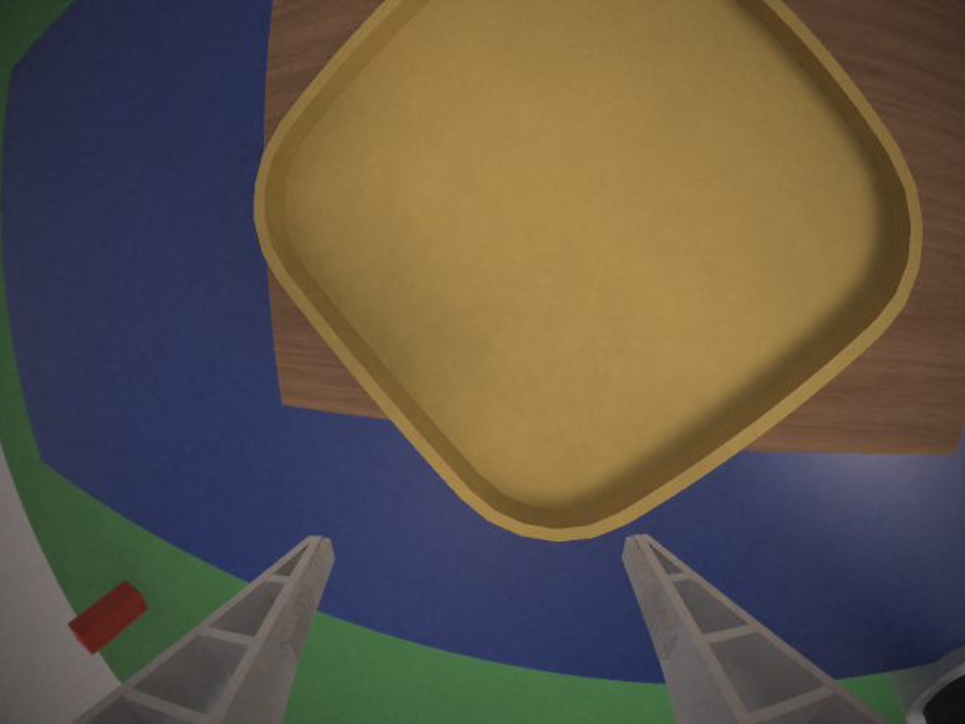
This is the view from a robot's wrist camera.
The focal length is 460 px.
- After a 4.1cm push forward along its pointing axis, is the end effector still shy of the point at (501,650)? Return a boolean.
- true
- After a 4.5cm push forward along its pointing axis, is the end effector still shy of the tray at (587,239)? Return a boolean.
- true
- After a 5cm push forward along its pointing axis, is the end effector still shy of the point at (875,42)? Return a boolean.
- true
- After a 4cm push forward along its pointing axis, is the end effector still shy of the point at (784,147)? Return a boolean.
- true
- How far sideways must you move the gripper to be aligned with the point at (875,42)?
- Maybe 18.9cm right.
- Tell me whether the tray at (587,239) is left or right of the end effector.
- My answer: right.
